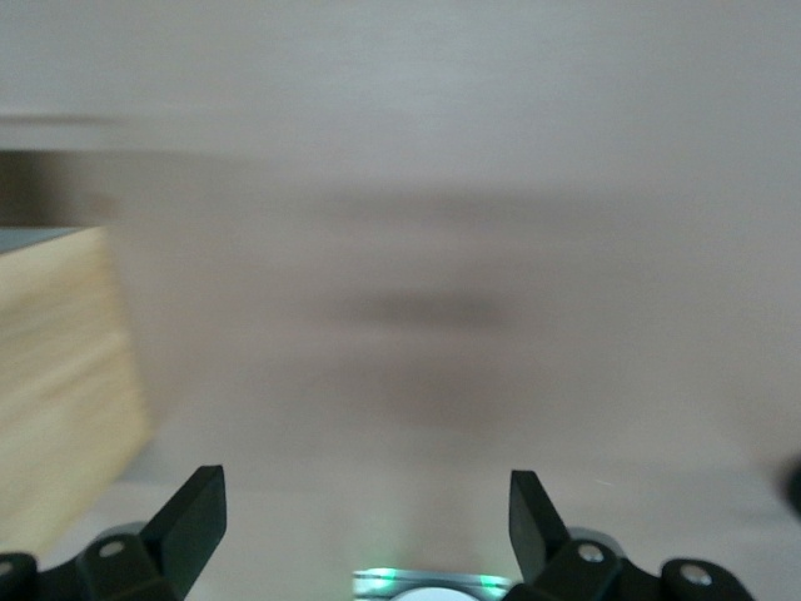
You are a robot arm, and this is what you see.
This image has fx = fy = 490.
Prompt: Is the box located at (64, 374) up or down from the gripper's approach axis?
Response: Down

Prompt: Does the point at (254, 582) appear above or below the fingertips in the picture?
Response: Below

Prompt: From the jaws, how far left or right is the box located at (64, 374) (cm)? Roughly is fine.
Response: 29 centimetres to the left

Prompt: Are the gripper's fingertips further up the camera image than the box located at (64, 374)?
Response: No

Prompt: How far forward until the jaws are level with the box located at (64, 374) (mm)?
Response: Approximately 268 millimetres

